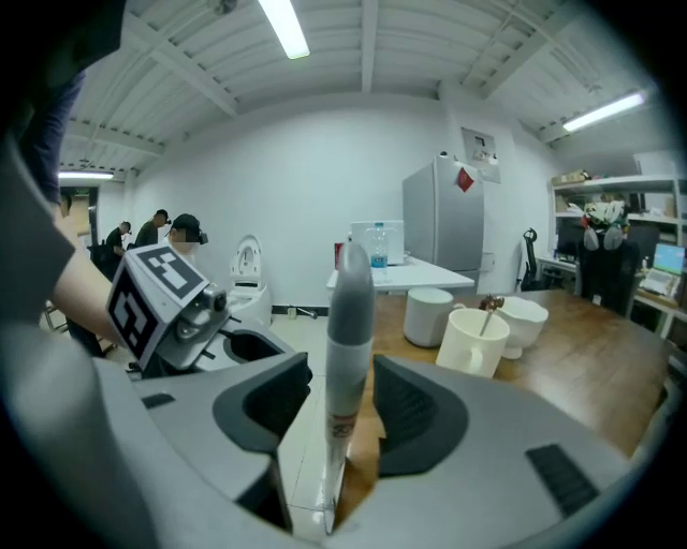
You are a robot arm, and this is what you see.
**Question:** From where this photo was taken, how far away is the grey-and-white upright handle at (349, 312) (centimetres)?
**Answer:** 6.3 cm.

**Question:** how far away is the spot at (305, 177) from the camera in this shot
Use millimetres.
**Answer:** 1563 mm.

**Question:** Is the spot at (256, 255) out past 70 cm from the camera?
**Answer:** Yes.

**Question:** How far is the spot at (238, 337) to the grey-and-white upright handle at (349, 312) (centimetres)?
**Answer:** 15.0 cm.

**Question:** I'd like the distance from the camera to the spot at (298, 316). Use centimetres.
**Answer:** 188.6 cm.

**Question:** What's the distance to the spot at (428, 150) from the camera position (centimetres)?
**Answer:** 137.0 cm.

